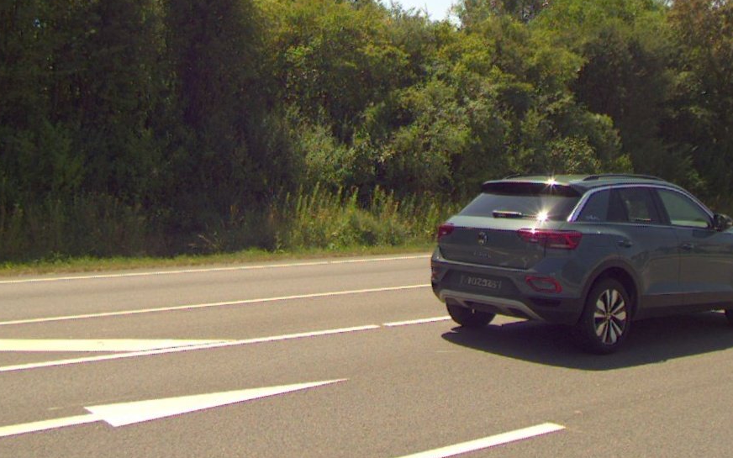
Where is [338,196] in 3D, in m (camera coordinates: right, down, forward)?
(-0.75, -0.83, 21.57)

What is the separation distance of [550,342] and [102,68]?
42.4 ft

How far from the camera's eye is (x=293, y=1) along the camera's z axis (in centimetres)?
2439

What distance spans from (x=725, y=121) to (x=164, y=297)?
3187 centimetres

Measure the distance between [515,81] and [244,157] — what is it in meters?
11.2

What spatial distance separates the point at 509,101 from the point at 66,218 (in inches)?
692

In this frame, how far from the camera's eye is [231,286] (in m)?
10.8

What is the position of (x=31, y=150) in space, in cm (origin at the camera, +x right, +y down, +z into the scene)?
(-700, -156, 1667)

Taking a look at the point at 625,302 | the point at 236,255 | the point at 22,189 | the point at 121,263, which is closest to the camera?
the point at 625,302

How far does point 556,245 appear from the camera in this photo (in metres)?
7.24

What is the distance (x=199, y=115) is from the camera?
20173 mm

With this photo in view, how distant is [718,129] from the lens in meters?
35.5

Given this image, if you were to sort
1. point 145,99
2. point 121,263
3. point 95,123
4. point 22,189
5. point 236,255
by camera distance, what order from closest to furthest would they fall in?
point 121,263
point 236,255
point 22,189
point 95,123
point 145,99

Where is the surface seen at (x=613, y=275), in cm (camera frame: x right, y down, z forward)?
(220, 39, 773)

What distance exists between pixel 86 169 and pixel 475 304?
12.8 metres

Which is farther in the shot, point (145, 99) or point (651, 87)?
point (651, 87)

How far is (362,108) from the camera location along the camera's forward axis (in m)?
22.4

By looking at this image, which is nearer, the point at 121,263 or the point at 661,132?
the point at 121,263

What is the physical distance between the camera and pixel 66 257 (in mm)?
13865

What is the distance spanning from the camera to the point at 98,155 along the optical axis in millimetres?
17303

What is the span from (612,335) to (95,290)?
6.21 m

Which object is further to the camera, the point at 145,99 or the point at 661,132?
the point at 661,132

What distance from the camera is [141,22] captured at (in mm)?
18293
